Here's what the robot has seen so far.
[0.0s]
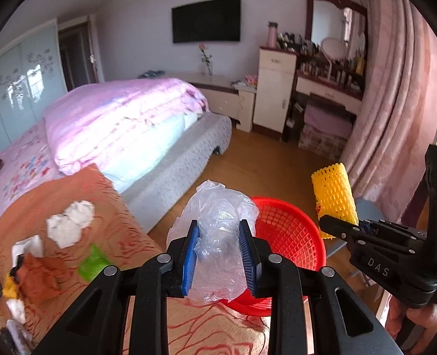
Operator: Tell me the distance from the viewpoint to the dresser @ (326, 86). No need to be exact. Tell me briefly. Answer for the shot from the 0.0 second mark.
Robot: Close to 944 millimeters.
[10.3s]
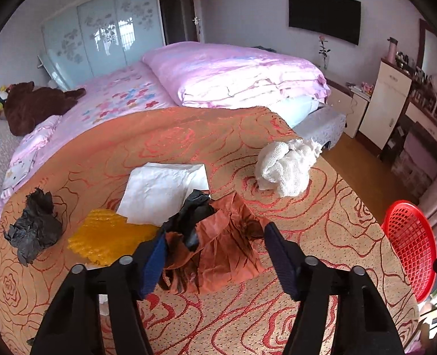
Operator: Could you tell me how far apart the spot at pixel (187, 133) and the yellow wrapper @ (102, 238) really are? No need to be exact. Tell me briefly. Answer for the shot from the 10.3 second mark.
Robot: It comes to 178 millimeters.
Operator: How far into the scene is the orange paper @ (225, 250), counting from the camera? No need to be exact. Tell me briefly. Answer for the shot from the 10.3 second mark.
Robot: The orange paper @ (225, 250) sits about 96 millimeters away.
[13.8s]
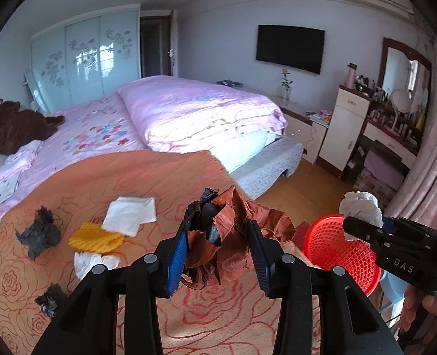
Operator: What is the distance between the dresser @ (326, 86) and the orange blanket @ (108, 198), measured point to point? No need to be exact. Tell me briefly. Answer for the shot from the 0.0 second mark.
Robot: I'd say 1342 millimeters.
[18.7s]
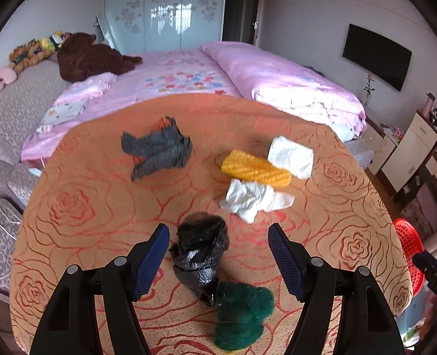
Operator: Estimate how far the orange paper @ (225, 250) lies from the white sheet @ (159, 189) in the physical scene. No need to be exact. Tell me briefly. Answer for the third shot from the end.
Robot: About 72 millimeters apart.
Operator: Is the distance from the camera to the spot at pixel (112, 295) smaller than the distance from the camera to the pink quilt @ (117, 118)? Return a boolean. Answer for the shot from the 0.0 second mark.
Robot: True
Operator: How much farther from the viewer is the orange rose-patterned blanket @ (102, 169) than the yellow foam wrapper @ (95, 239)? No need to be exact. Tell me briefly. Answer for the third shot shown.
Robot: Close to 175 millimeters.
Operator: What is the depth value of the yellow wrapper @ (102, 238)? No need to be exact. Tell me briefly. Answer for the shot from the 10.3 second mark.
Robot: Approximately 111 millimeters.
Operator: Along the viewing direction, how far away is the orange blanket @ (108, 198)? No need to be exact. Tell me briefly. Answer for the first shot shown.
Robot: Maybe 258 millimeters.
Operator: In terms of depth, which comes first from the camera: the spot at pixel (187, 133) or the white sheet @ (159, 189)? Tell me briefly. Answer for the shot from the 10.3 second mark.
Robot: Looks like the white sheet @ (159, 189).
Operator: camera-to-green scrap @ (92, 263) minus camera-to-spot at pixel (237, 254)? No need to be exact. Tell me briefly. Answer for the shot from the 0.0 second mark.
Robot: My estimate is 33 millimeters.
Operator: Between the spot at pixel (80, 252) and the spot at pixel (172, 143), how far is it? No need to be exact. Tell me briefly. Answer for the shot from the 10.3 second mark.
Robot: They're about 172 millimeters apart.
